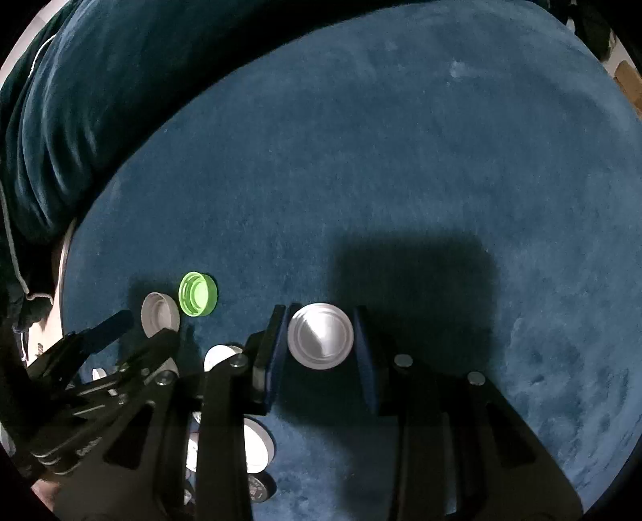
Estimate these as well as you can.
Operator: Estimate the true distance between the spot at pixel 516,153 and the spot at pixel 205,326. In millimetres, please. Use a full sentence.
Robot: The segment joining the spot at pixel 516,153 and the spot at pixel 205,326 has a length of 239 mm.
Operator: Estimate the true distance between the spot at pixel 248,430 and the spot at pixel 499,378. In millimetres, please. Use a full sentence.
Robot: The segment joining the spot at pixel 248,430 and the spot at pixel 499,378 has a length of 143 mm.
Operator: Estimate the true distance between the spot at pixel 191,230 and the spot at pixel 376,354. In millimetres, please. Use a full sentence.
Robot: The segment joining the spot at pixel 191,230 and the spot at pixel 376,354 has a length of 158 mm.
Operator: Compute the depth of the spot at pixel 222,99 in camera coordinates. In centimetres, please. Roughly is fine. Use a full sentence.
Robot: Along the camera's viewing axis, the spot at pixel 222,99 is 20 cm out.
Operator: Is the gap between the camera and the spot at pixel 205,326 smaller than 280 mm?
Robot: Yes
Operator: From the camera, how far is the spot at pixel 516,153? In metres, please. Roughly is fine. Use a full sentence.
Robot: From where the picture was taken, the spot at pixel 516,153 is about 0.11 m away.
